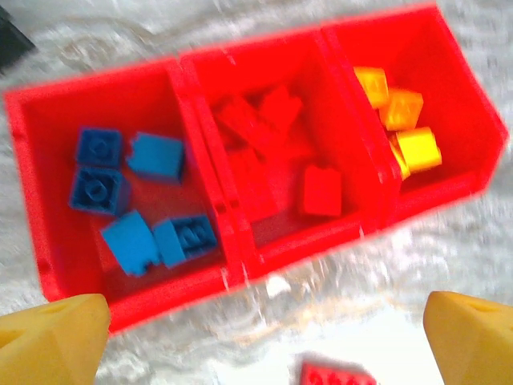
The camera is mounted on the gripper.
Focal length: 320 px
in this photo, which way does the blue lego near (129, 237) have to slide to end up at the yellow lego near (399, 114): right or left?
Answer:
right
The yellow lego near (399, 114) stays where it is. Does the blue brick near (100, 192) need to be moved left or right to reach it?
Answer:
right
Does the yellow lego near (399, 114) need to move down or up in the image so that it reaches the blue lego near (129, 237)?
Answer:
down
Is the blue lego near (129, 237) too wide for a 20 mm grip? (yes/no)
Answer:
yes
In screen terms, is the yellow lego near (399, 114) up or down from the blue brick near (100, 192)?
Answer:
up
